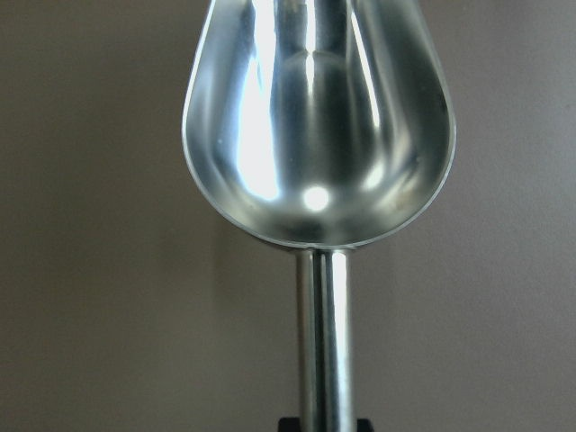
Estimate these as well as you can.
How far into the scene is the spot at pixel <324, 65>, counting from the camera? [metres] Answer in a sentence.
That's 0.173 m.

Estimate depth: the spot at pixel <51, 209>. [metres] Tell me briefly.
0.232 m.

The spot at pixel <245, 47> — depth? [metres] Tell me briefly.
Estimated at 0.167 m.

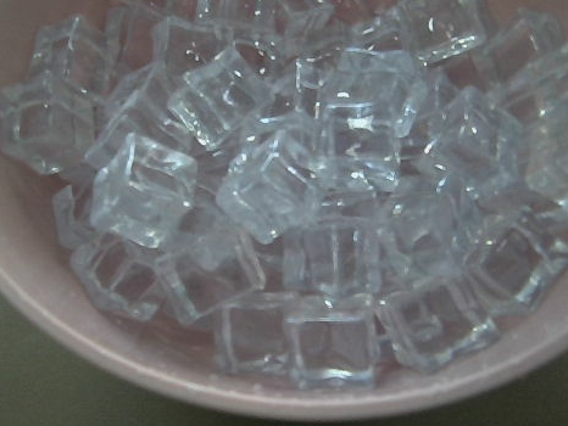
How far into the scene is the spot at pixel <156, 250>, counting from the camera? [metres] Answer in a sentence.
That's 0.168 m.

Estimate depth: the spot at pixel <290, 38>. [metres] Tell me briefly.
0.208 m.

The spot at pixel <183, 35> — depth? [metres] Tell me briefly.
Estimated at 0.202 m.

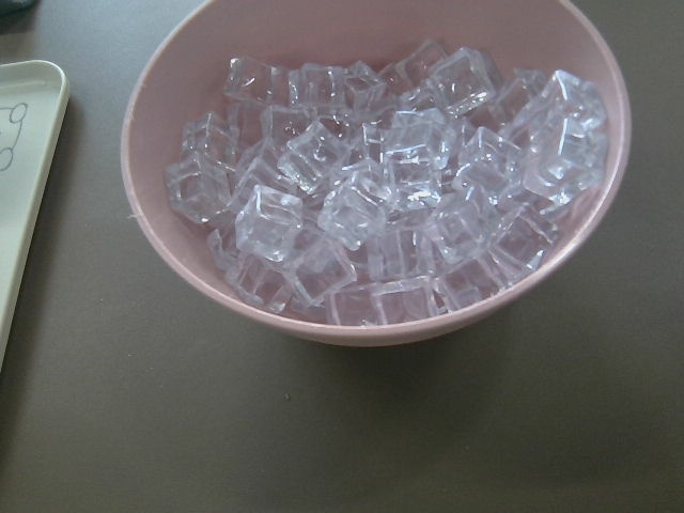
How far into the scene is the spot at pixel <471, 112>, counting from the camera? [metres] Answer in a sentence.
That's 0.241 m.

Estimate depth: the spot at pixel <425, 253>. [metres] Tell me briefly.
0.212 m.

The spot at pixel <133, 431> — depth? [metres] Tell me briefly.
Estimated at 0.251 m.

